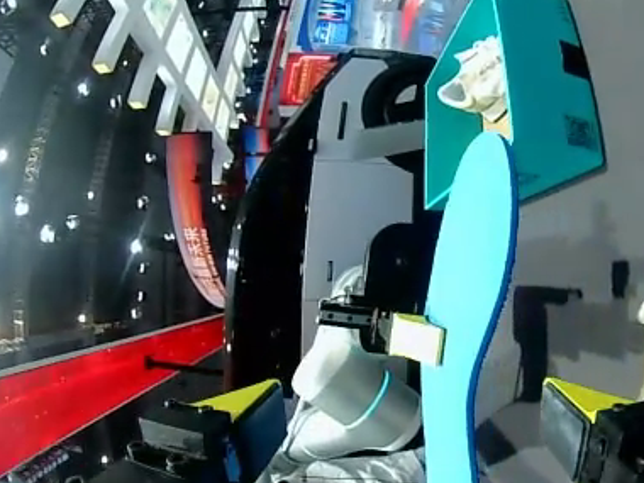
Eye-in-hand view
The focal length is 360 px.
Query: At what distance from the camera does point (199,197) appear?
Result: 665.6 cm
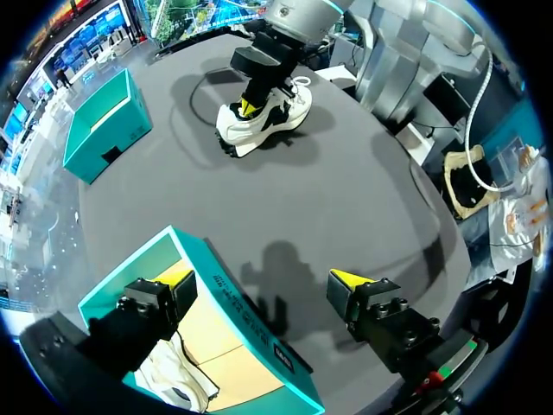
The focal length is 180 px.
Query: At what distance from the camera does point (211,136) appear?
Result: 43.1 cm
